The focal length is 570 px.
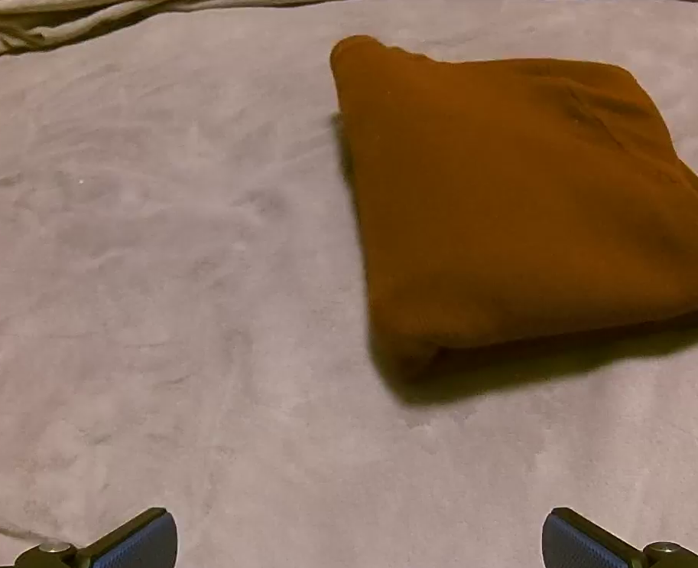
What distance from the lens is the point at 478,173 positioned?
1.026 ft

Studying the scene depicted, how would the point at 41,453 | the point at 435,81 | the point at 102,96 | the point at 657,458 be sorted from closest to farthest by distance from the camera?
the point at 657,458, the point at 41,453, the point at 435,81, the point at 102,96

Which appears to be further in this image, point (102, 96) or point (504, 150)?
point (102, 96)

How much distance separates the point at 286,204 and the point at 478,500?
23.5cm

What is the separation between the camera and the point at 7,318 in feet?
1.19

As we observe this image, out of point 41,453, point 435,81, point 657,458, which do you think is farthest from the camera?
point 435,81

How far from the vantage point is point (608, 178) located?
0.31 meters

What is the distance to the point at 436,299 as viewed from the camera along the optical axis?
0.889ft

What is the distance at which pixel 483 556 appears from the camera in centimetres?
23.9

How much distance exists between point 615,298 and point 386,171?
0.14 m

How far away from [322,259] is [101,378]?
0.16 m

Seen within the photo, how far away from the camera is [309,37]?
1.762 feet

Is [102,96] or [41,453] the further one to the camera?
[102,96]

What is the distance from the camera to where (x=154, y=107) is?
49.5 cm

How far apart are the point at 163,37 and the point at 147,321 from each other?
39.0 centimetres

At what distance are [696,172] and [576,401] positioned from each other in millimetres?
238

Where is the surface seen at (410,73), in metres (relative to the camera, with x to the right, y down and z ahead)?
(0.042, -0.148, 0.381)

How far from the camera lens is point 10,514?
27.4 centimetres

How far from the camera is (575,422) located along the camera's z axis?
0.27 m

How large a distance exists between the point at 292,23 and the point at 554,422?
1.578 feet

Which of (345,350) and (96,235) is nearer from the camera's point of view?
(345,350)

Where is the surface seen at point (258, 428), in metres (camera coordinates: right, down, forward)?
(-0.048, 0.075, 0.294)

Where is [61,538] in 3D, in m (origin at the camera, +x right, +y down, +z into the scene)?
(-0.162, 0.135, 0.266)
